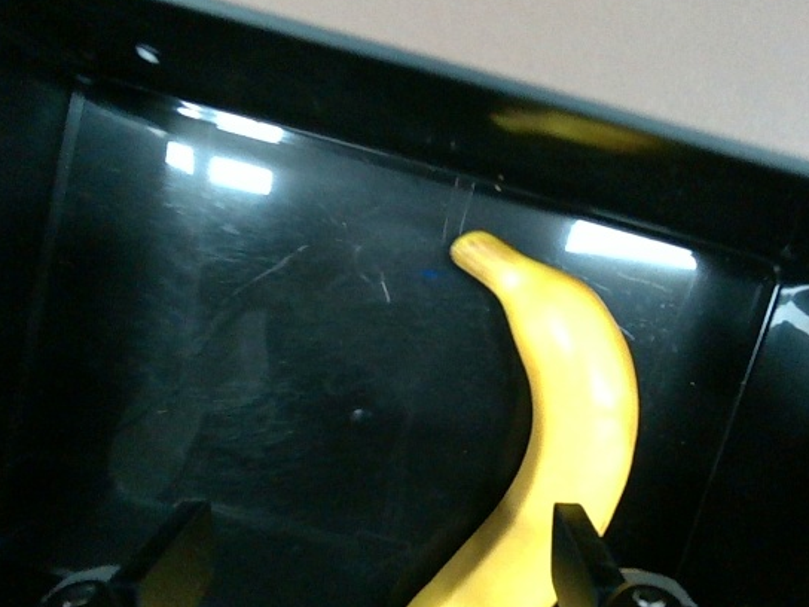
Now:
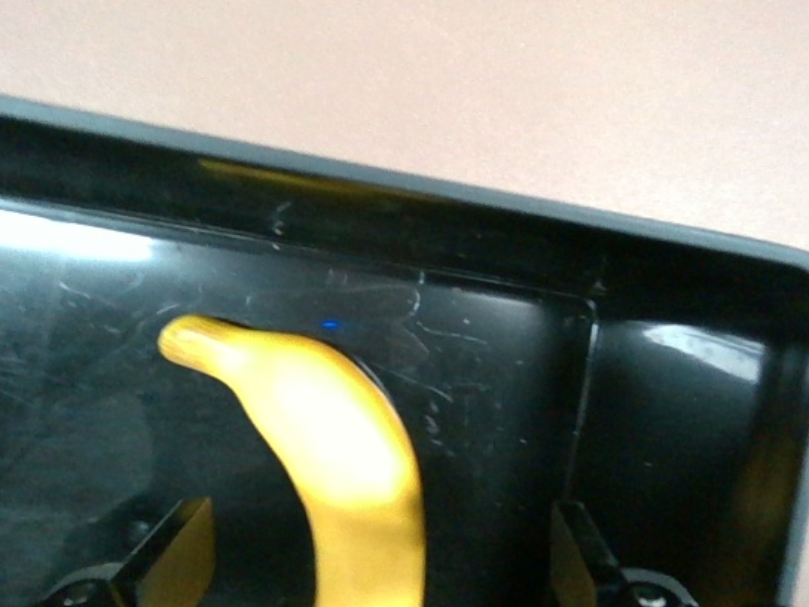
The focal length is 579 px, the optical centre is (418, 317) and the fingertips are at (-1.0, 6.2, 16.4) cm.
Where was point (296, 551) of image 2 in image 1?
[463, 451]
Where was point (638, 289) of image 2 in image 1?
out of view
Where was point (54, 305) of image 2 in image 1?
[312, 220]
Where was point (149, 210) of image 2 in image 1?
[405, 148]
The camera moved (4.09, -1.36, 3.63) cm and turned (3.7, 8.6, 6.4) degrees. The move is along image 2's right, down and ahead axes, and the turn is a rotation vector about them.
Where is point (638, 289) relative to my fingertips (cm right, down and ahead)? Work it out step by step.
Same point in image 1: out of view, so can't triangulate
Estimated depth: about 18.1 cm
Right of the camera = (x - centre x) * depth / focal length = (638 - 418) * 18.1 / 579 = 6.9 cm
Down from the camera = (y - centre y) * depth / focal length = (289 - 317) * 18.1 / 579 = -0.9 cm
From the fingertips = (right, down, depth) - fingertips = (6.9, -0.9, 18.1) - (-1.0, 6.2, 16.4) = (7.9, -7.1, 1.7) cm
Is that point where the fingertips would close? no
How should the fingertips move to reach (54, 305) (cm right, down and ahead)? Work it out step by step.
Same point in image 1: (312, 220)
Lens distortion: small
Corrected for the turn = (312, 220) rotated by (-3.7, -8.6, -6.4) degrees = (212, 273)
Parallax in x = 212 - 54 = 158 px
Pixels from centre = 212 - 418 = -206 px
Depth = (focal length * move right - pixels from centre * move ahead) / parallax = (579 * 4.09 - (-206) * 3.63) / 158 = (2368.11 - (-747.78)) / 158 = 3115.89 / 158 = 19.7 cm
Right of the camera = (x - centre x) * depth / focal length = (54 - 418) * 19.7 / 579 = -12.4 cm
Down from the camera = (y - centre y) * depth / focal length = (305 - 317) * 19.7 / 579 = -0.4 cm
From the fingertips = (right, down, depth) - fingertips = (-12.4, -0.4, 19.7) - (-1.0, 6.2, 16.4) = (-11.4, -6.6, 3.3) cm
Is that point where the fingertips would close? no
